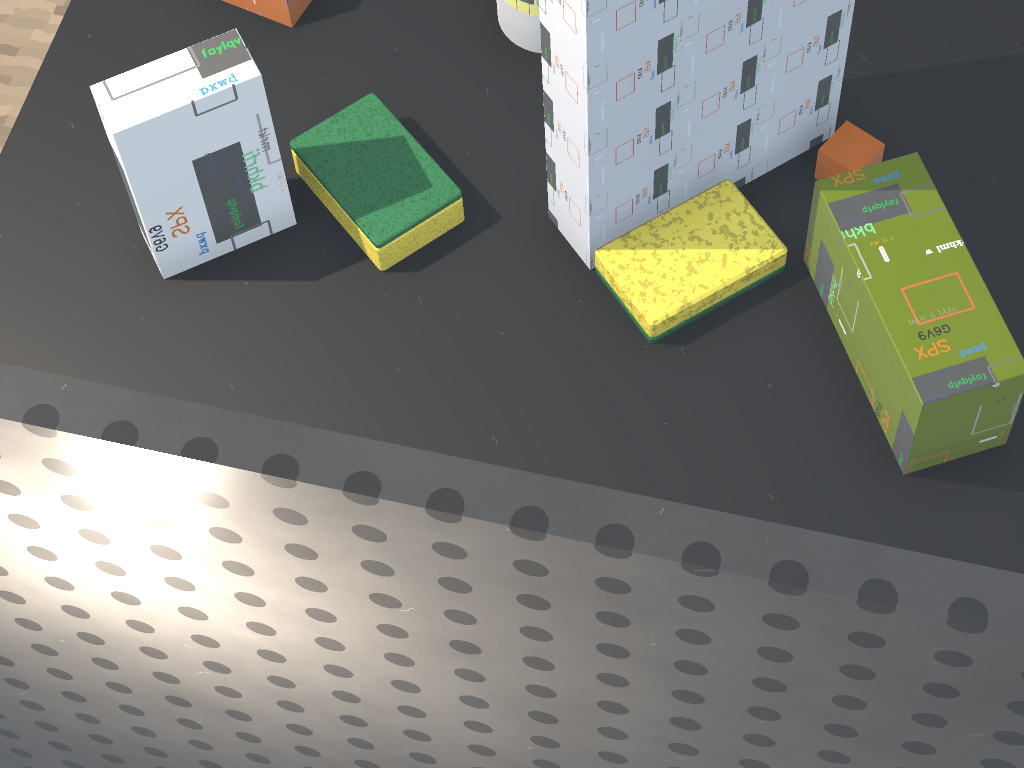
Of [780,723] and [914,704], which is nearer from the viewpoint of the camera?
[914,704]

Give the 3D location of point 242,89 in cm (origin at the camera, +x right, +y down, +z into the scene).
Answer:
(-16.4, -18.0, 124.4)

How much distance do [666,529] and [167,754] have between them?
40.2 centimetres

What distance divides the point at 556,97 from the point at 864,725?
61.3 cm

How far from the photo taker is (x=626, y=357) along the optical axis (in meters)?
1.32

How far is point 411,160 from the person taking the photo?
1.36 metres

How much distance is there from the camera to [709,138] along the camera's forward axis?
1.31 metres

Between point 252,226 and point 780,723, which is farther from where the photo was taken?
point 252,226

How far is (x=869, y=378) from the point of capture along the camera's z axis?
1.28 m

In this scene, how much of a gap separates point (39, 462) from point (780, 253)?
724 mm

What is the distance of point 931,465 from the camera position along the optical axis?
126.8 cm

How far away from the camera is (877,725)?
70.7 centimetres

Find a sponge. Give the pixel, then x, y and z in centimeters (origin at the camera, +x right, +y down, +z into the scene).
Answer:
(690, 260), at (11.6, -8.0, 132.4)

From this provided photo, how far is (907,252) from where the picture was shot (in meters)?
1.24

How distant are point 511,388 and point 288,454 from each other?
2.156 feet

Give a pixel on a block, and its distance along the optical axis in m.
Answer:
(847, 152), 1.353 m

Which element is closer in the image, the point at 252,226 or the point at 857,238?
the point at 857,238

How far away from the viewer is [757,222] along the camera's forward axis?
133.7cm

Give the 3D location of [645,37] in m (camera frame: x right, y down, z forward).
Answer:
(0.077, -0.200, 1.177)
